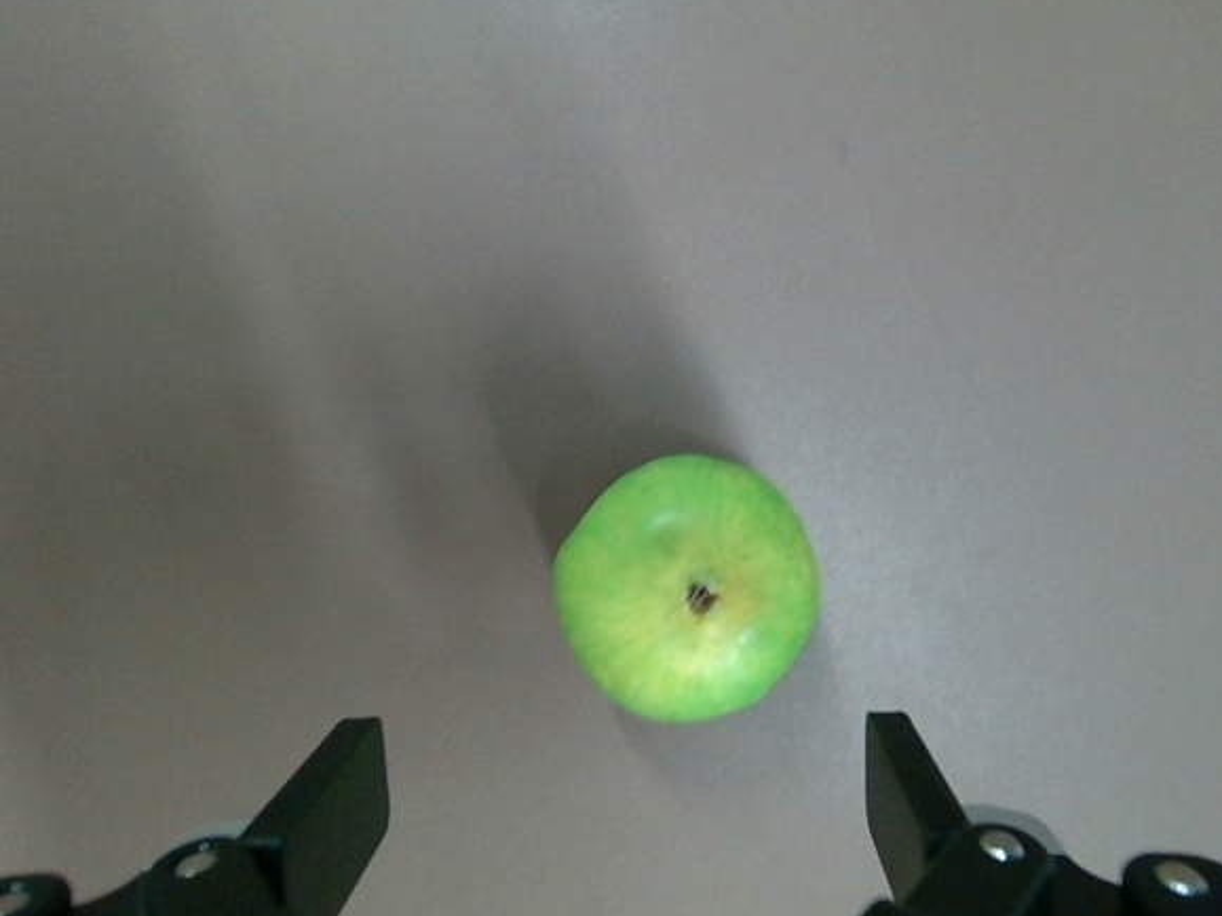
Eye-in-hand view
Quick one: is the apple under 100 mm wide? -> Yes.
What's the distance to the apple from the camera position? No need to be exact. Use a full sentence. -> The depth of the apple is 216 mm.
